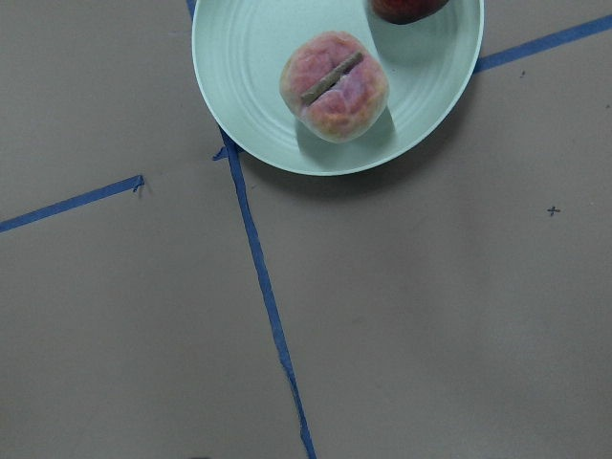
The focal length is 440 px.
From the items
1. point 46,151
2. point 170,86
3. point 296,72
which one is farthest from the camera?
point 46,151

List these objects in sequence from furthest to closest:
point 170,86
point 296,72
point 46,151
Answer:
point 46,151 > point 170,86 > point 296,72

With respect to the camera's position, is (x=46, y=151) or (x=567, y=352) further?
(x=46, y=151)

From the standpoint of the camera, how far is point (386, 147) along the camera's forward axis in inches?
13.47

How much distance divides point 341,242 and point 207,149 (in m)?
0.146

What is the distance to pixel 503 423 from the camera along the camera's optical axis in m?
0.348

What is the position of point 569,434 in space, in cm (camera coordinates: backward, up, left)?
(-33.8, -15.9, -20.2)

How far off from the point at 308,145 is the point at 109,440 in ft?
1.105

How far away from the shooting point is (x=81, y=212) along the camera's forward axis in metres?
0.425

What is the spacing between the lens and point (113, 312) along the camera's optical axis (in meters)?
0.420

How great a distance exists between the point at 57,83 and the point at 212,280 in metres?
0.246

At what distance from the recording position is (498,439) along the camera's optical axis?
349 mm

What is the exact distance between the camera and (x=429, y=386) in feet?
1.179

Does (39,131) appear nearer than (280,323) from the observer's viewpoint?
No

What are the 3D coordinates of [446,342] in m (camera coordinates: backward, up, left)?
(-0.356, -0.092, -0.112)

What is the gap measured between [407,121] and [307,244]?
12.9 centimetres

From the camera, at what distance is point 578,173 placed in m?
0.333

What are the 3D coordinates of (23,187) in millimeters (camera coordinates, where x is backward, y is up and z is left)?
(-439, 40, 282)

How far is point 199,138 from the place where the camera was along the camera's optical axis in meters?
0.398

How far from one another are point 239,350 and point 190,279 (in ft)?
0.254

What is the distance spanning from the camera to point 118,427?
42.1 centimetres

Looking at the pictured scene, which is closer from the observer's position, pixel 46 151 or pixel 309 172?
pixel 309 172

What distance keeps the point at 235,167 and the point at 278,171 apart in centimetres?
4.0
